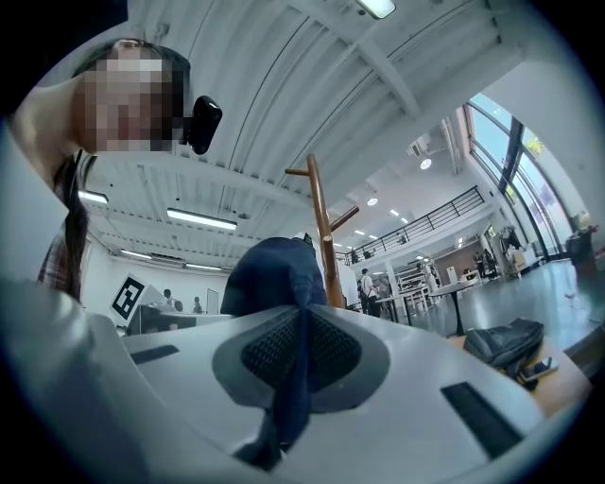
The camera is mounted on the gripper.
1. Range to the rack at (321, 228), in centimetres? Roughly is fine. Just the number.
34
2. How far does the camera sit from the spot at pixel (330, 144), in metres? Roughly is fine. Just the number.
1.55
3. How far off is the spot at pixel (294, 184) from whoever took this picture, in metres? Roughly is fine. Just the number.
2.14
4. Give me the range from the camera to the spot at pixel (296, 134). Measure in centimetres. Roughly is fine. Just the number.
142
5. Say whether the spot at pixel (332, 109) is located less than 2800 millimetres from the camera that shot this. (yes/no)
yes
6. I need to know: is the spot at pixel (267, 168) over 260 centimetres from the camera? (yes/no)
no
